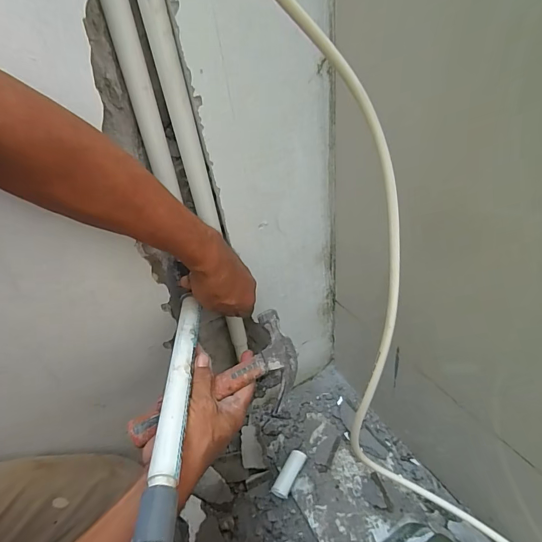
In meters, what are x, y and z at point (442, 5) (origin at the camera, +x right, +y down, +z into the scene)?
(0.224, -0.347, 0.472)

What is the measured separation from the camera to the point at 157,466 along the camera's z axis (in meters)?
0.30

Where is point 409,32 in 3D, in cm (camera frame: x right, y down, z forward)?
(19.6, -33.7, 51.2)

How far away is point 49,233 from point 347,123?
53.1cm

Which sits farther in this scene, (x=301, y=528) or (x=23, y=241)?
(x=301, y=528)

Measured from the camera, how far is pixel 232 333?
0.60 m

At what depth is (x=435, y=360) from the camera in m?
0.70

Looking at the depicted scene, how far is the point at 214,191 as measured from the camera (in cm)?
46.4

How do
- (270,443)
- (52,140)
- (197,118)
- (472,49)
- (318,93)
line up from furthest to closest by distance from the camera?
(270,443)
(472,49)
(318,93)
(197,118)
(52,140)

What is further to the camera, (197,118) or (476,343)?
(476,343)

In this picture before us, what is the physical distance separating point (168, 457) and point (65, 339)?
234 mm

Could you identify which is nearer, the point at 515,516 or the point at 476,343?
the point at 515,516

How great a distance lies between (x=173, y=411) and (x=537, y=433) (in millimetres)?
578

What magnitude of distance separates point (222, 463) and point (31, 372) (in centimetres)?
32.4

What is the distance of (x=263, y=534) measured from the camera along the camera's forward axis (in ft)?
1.72

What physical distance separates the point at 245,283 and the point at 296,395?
343 mm

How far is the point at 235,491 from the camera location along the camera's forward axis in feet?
1.86

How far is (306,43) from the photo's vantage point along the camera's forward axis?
1.374 ft

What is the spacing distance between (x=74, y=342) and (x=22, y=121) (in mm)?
287

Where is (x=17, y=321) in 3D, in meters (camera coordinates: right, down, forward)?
(-0.290, 0.058, 0.414)

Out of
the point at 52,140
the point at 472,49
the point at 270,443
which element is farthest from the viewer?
the point at 270,443

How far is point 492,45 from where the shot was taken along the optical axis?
0.50 m

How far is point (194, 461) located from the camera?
13.66 inches
